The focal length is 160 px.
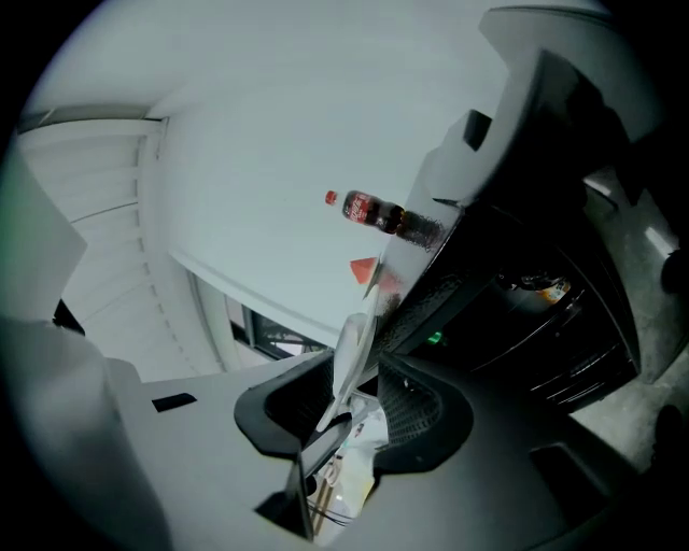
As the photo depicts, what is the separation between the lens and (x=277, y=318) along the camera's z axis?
0.747m

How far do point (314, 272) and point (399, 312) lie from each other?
1.741 feet

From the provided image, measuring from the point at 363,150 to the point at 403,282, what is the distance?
0.446 meters

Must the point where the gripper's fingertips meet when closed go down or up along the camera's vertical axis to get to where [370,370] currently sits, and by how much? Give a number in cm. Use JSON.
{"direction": "down", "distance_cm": 6.1}

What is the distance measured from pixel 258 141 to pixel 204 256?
695 millimetres

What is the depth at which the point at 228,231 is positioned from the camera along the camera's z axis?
0.620 metres

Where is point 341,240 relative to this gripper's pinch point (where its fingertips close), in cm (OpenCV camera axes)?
(-2.8, -16.7, 42.6)

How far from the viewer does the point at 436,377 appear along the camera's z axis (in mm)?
63

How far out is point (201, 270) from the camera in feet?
2.561

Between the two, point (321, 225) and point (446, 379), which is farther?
point (321, 225)

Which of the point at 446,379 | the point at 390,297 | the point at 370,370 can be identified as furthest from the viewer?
the point at 370,370

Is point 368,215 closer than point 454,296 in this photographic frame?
No

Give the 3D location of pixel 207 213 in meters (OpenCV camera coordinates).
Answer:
(-0.702, -0.298, 0.607)

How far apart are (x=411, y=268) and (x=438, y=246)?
0.037m

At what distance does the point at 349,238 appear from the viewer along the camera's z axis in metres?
0.524

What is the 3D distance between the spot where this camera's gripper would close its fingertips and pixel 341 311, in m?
0.558

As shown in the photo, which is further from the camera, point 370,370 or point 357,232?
point 357,232

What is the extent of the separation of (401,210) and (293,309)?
62.5 cm

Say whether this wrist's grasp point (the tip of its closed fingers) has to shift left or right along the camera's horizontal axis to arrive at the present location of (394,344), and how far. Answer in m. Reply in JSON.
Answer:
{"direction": "right", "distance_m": 0.043}

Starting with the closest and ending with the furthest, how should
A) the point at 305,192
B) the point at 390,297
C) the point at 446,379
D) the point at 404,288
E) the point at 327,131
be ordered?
the point at 446,379
the point at 404,288
the point at 390,297
the point at 327,131
the point at 305,192

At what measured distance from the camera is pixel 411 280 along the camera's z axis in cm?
9.8

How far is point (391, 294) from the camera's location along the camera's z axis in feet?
0.475

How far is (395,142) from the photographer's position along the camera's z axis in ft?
1.174

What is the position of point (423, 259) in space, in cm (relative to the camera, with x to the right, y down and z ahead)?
(4.1, -0.9, 9.0)

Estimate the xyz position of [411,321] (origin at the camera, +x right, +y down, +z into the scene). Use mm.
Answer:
(40, 31, 104)

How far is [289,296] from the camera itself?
0.687 m

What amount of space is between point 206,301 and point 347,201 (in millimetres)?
1785
